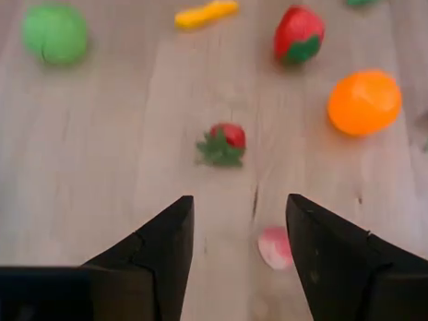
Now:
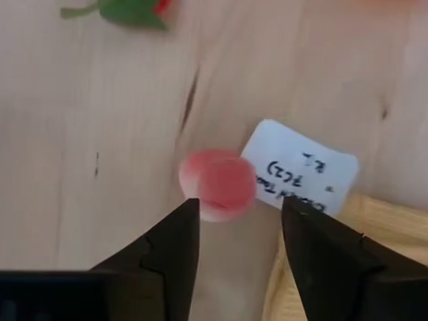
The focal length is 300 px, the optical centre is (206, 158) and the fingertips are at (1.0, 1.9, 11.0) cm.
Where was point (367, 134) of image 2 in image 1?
[354, 212]
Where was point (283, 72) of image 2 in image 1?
[302, 182]
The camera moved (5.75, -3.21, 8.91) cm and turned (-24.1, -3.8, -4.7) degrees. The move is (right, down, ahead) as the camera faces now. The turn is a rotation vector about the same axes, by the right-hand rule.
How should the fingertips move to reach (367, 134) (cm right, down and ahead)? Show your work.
Same point in image 1: (354, 212)
Lens distortion: small
With the camera's turn undone = (354, 212) rotated by (24.1, 3.8, 4.7) degrees = (381, 97)
Shift in y = 97 - 134 = -37 px
Pixels from centre = 97 - 158 = -61 px
Depth = (focal length × move down - pixels from centre × move ahead) / shift = (300 × (-3.21) - (-61) × 8.91) / (-37) = (-963 - (-543.51)) / (-37) = -419.49 / (-37) = 11.3 cm
Right of the camera = (x - centre x) × depth / focal length = (367 - 206) × 11.3 / 300 = 6.1 cm
Down from the camera = (y - centre y) × depth / focal length = (134 - 158) × 11.3 / 300 = -0.9 cm
Offset = (right, down, depth) - fingertips = (6.1, -0.9, 11.3) - (1.0, 1.9, 11.0) = (5.1, -2.8, 0.3) cm
Between the fingers? no
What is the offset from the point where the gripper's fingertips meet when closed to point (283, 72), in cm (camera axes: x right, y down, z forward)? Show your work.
Same point in image 1: (302, 182)
Lens distortion: small
With the camera's turn undone = (302, 182) rotated by (24.1, 3.8, 4.7) degrees = (333, 60)
Shift in x = 333 - 283 = 50 px
Pixels from centre = 333 - 206 = 127 px
Depth = (focal length × move right - pixels from centre × move ahead) / shift = (300 × 5.75 - 127 × 8.91) / 50 = (1725 - 1131.57) / 50 = 593.43 / 50 = 11.9 cm
Right of the camera = (x - centre x) × depth / focal length = (283 - 206) × 11.9 / 300 = 3.1 cm
Down from the camera = (y - centre y) × depth / focal length = (72 - 158) × 11.9 / 300 = -3.4 cm
Offset = (right, down, depth) - fingertips = (3.1, -3.4, 11.9) - (1.0, 1.9, 11.0) = (2.1, -5.3, 0.9) cm
Between the fingers? no
